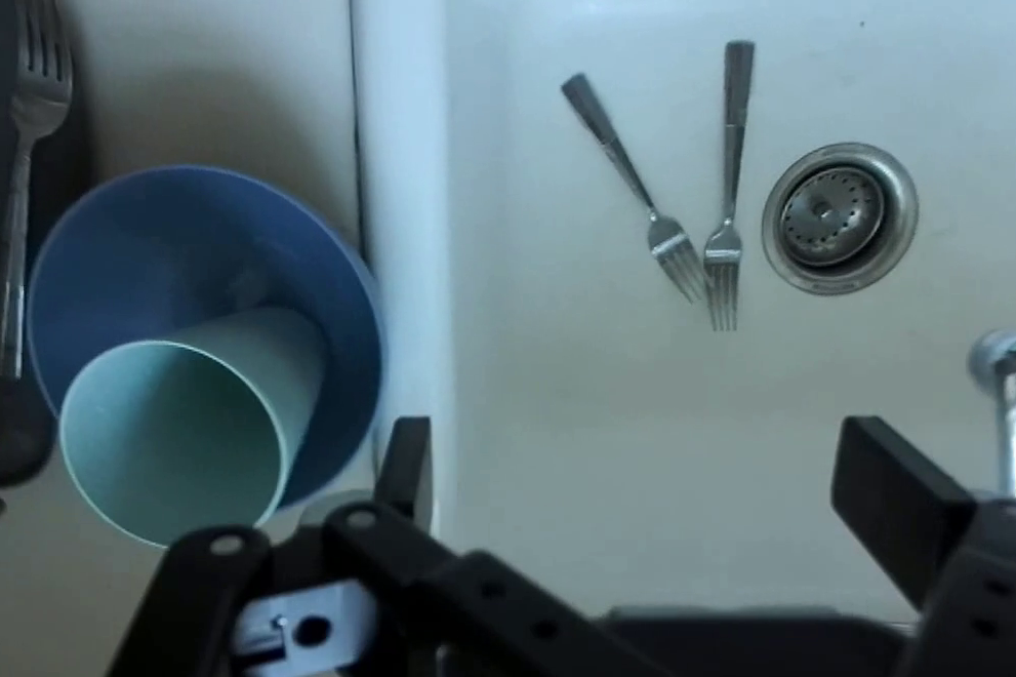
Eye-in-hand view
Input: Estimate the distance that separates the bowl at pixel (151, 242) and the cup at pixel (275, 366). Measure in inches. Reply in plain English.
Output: The distance separating the bowl at pixel (151, 242) and the cup at pixel (275, 366) is roughly 5 in.
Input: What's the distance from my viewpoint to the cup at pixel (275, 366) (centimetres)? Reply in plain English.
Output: Along the camera's viewing axis, the cup at pixel (275, 366) is 31 cm out.
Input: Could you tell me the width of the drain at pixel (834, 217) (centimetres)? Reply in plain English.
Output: To grasp the drain at pixel (834, 217), the gripper must open about 11 cm.
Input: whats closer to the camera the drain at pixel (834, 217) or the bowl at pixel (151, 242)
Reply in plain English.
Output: Of the drain at pixel (834, 217) and the bowl at pixel (151, 242), the lower depth value goes to the bowl.
